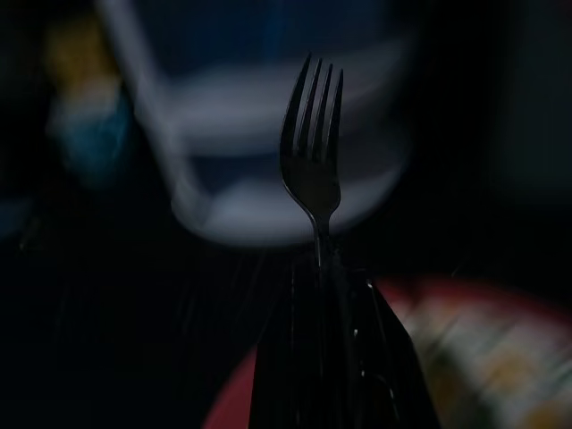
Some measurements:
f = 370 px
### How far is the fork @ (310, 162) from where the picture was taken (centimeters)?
roughly 12.8 centimeters

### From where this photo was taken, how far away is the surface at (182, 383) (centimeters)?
roughly 20.7 centimeters

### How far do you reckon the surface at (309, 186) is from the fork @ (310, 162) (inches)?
roughly 0.4 inches

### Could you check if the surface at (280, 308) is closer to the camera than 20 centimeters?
yes

